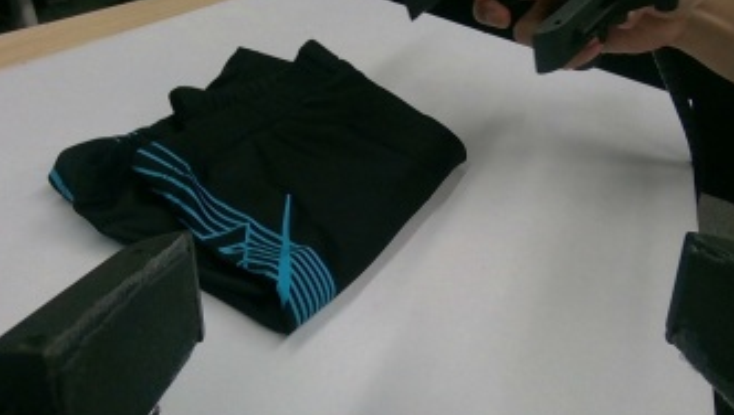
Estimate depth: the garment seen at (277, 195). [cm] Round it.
28 cm.

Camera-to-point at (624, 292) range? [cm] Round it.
28 cm.

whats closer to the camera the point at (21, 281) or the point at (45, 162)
The point at (21, 281).

